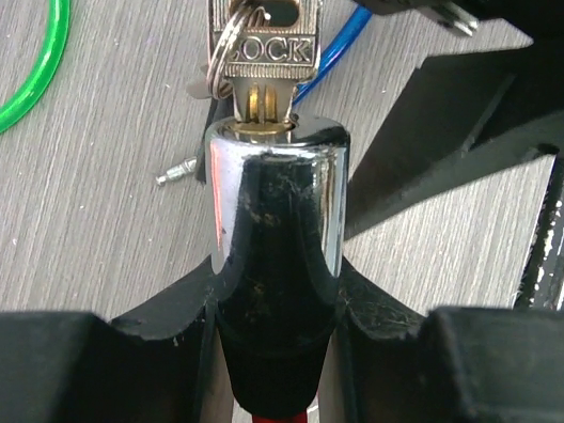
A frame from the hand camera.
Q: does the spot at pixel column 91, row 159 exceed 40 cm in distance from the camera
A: No.
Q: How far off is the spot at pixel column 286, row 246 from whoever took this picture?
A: ~7.0 cm.
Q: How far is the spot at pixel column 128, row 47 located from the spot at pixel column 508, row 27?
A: ~26.2 cm.
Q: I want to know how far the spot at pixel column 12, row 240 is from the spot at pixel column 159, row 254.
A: ~10.5 cm.
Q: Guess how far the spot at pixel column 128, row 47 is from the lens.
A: ~28.6 cm.
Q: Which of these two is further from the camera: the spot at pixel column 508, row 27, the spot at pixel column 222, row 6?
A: The spot at pixel column 508, row 27.
